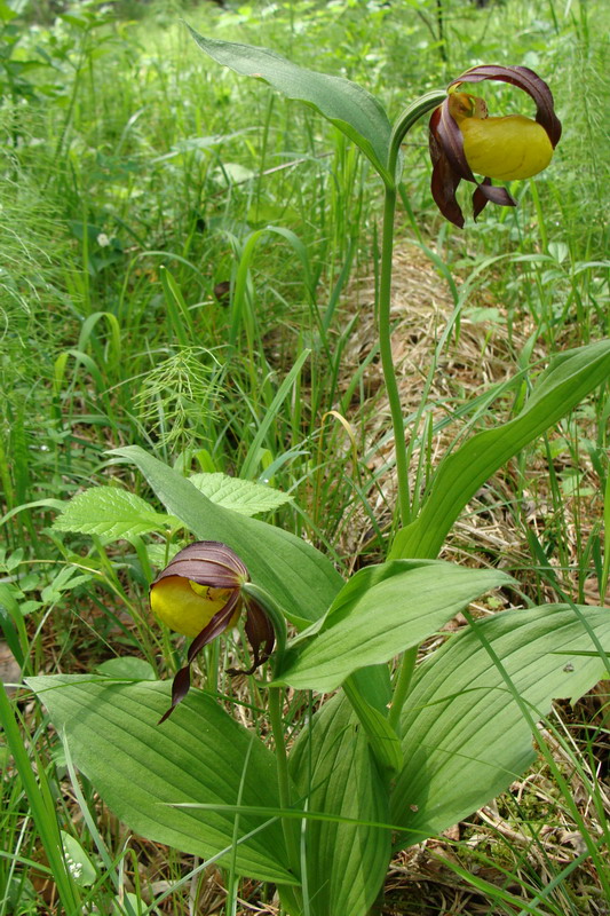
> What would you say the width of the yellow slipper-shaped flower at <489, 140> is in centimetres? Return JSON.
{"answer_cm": 6.2}
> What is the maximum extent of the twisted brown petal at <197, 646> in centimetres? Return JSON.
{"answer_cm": 5.6}
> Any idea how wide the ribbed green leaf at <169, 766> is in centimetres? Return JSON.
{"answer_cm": 6.3}
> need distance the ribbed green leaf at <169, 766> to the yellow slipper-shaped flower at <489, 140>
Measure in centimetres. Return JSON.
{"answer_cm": 28.0}
